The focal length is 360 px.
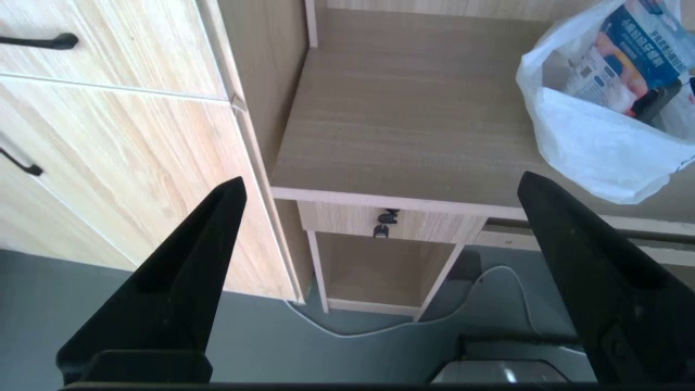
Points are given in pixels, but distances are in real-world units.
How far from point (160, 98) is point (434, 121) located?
0.398 metres

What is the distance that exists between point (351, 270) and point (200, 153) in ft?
2.126

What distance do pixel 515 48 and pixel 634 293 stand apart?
2.454ft

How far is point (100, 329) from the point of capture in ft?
0.239

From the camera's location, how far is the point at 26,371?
1056mm

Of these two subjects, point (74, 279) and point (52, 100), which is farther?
point (74, 279)

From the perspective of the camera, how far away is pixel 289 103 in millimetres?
630

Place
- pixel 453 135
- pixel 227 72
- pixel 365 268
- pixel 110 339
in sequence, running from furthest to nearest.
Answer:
pixel 365 268
pixel 453 135
pixel 227 72
pixel 110 339

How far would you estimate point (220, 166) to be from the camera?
0.546 meters

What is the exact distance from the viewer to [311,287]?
1.149 metres

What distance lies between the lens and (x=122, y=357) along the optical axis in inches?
2.59

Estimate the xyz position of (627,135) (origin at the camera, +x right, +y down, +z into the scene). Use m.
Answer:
(0.341, -0.083, 0.432)

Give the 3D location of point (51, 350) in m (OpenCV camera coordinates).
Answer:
(-0.911, 0.452, 1.088)

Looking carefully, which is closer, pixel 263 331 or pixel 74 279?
pixel 263 331

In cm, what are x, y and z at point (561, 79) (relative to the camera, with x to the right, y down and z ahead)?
(37.1, -21.4, 61.5)

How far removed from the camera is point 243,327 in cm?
110.6

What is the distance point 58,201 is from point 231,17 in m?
0.660

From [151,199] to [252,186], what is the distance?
24.0 cm

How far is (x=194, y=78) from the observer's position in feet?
1.335

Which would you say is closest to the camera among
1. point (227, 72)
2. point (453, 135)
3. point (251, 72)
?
point (227, 72)

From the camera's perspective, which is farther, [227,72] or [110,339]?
[227,72]

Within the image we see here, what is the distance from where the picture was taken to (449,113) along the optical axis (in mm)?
587

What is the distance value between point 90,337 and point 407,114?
560mm
